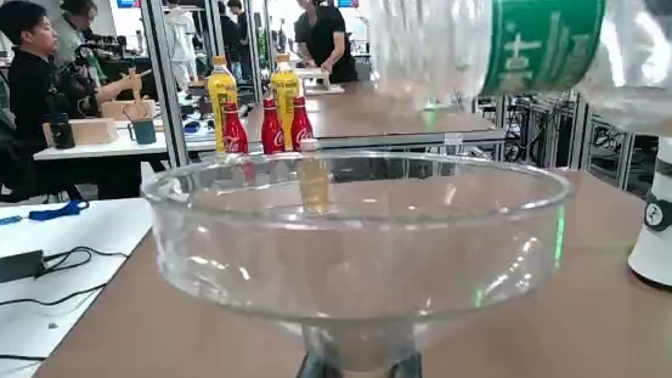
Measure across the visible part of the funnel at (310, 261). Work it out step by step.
Actual size ~ 10.0 cm
Opposite edges: (159, 261), (558, 261)
Size in pixels = 558 - 159 = 399 px
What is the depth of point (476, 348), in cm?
64.7
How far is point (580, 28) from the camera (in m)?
0.181
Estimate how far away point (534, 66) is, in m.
0.190
